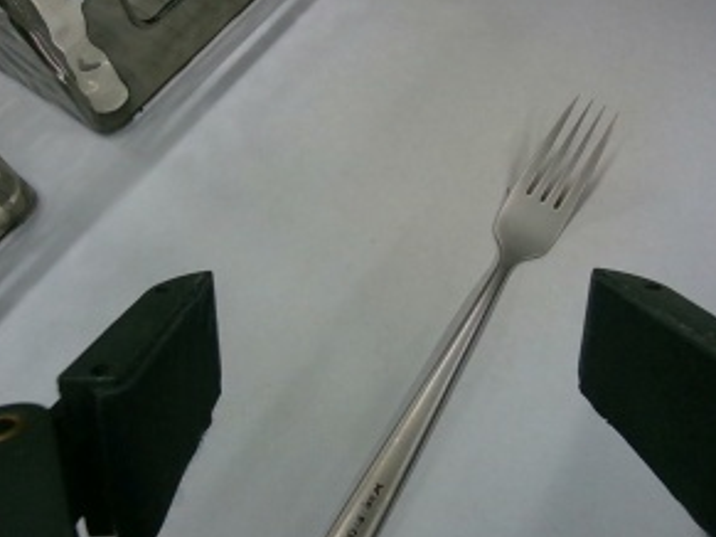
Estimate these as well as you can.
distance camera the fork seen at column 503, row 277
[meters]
0.199 m.
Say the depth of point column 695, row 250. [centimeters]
20.2 cm.
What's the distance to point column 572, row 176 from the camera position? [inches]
8.5 in.
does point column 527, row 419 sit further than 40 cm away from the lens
No.
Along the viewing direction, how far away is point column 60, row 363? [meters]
0.188 m.
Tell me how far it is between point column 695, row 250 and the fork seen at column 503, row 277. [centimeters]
7.5 cm.
